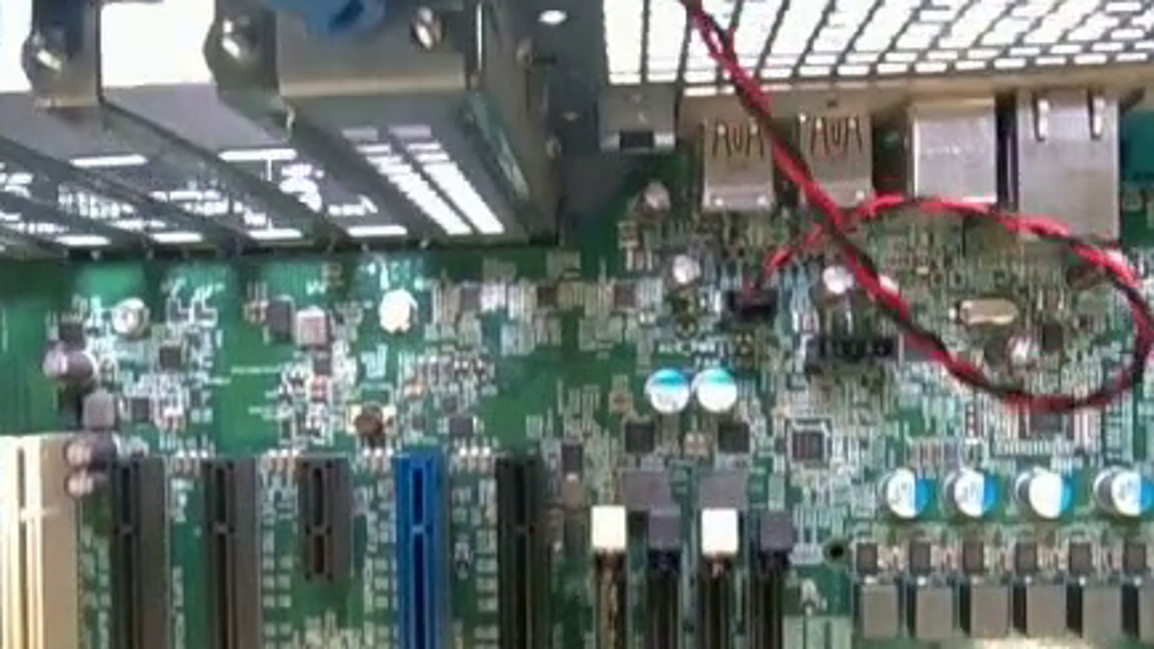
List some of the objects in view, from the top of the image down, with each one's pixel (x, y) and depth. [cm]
black expansion slot: [323, 482], 21.2 cm
silver capacitor: [1040, 493], 19.8 cm

